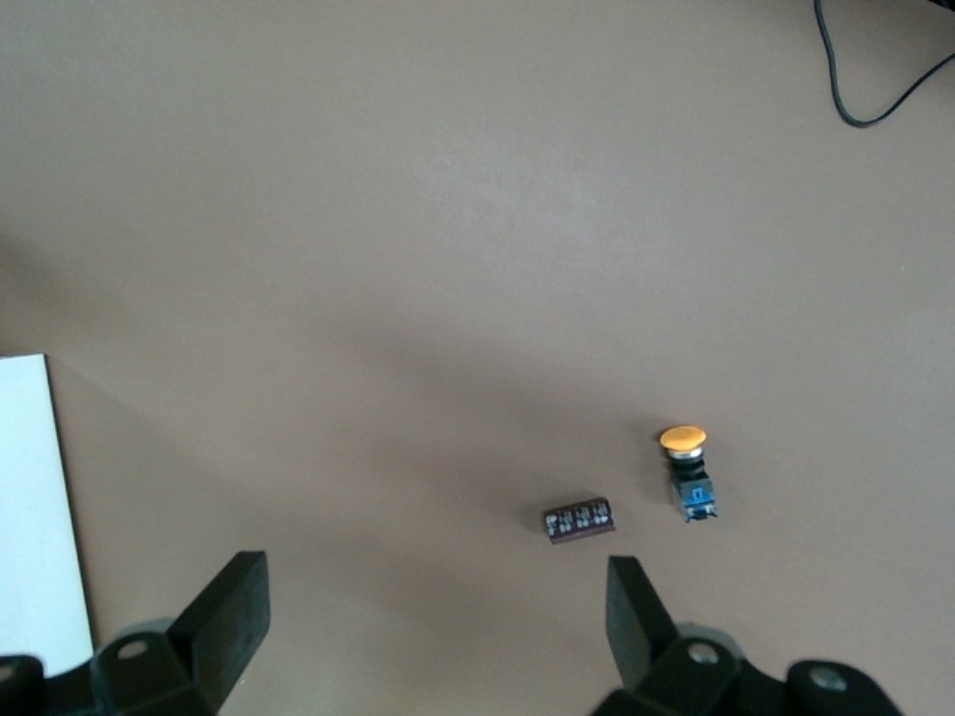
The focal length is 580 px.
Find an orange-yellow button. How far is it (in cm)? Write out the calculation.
Position in the image: (681, 439)
Edge pixels: (660, 439), (705, 439)
Size in pixels = 705 − 660 = 45 px
True size ≈ 3.8 cm
Distance = focal length × true size / size in pixels = 580 × 3.8 / 45 = 49.0 cm
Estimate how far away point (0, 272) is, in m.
0.57
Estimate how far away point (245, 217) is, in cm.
54.1
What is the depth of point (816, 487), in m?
0.53
